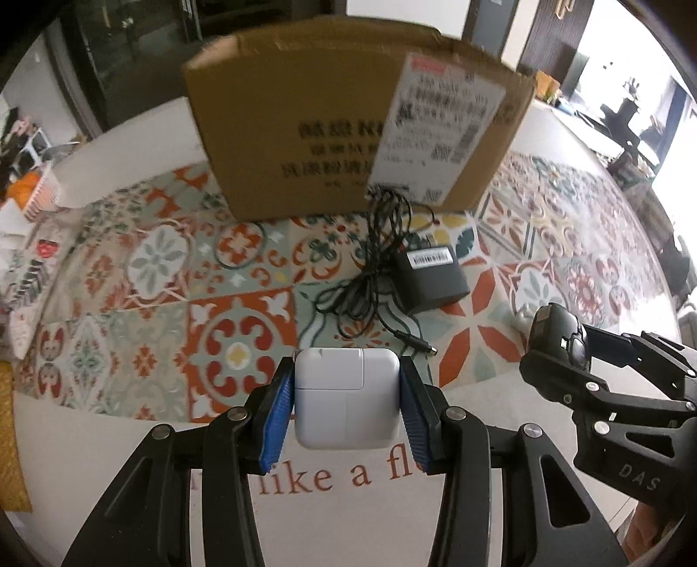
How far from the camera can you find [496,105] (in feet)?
0.42

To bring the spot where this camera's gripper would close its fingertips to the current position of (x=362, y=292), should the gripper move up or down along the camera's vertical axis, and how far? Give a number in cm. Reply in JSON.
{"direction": "up", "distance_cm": 3.8}

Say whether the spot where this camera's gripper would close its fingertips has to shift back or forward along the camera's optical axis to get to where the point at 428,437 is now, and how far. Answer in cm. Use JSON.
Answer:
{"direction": "back", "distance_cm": 6.0}

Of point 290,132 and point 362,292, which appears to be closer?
point 290,132

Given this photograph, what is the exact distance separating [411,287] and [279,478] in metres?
0.16

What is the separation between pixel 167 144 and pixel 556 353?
50.4cm

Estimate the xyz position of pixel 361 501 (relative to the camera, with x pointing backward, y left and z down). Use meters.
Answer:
(-0.148, -0.011, 0.143)

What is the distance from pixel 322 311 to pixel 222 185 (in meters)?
0.13

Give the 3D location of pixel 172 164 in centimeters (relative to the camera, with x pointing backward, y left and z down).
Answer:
(-27.3, 23.2, -17.7)

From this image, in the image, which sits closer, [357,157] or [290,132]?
[290,132]

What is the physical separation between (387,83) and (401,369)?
0.16m

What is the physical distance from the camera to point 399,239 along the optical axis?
7.61 inches

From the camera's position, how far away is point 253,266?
21.4cm

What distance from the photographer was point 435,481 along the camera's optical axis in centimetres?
15.3

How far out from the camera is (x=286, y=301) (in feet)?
0.67

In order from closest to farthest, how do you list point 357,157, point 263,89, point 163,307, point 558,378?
1. point 558,378
2. point 263,89
3. point 357,157
4. point 163,307

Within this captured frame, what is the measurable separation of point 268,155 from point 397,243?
4.45 inches

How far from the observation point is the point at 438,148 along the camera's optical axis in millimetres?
169

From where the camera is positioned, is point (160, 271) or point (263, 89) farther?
point (160, 271)

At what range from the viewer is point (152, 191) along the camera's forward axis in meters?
0.25

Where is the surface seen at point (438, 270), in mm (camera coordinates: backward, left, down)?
(-185, -67, -19)

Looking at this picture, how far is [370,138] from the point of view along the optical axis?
161mm

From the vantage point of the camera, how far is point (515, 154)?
0.31 m

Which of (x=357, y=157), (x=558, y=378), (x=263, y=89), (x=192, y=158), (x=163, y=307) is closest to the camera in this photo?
(x=558, y=378)

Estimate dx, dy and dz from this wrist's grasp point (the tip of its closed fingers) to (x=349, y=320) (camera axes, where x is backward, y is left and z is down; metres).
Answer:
(-0.069, -0.003, -0.017)

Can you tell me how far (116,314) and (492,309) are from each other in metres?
0.35

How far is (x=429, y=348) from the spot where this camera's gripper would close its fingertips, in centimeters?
8.3
